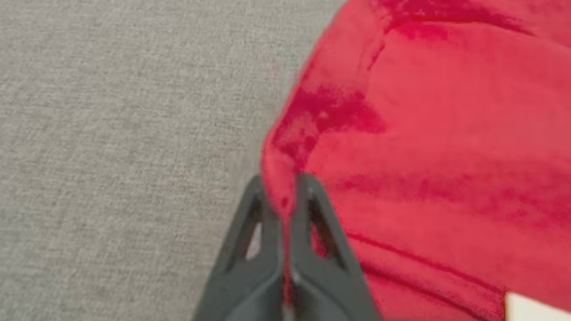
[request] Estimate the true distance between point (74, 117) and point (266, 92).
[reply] 7.0 centimeters
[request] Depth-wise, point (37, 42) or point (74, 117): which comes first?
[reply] Point (74, 117)
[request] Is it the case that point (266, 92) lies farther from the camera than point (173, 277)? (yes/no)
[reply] Yes
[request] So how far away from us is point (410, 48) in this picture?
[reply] 18.0 centimeters
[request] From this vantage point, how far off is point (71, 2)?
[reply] 24.7 centimeters
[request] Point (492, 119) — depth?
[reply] 15.6 centimeters
